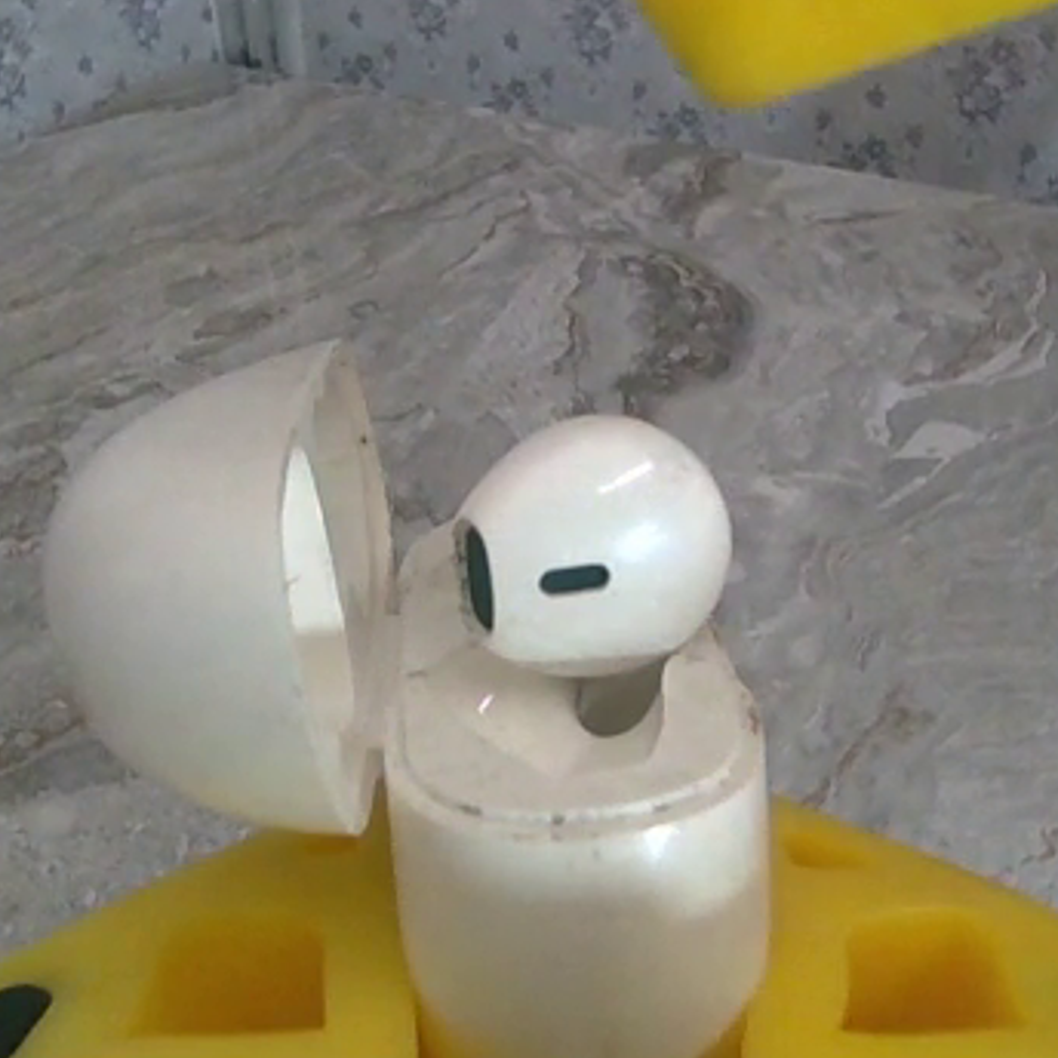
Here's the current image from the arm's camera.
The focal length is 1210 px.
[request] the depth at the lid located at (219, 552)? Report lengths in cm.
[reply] Its depth is about 5.8 centimeters.
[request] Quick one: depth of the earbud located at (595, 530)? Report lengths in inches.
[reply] 2.6 inches or so.
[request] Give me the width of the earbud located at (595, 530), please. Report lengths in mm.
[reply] Roughly 15 millimeters.
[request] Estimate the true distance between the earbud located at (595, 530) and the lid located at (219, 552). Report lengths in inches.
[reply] My estimate is 0.8 inches.
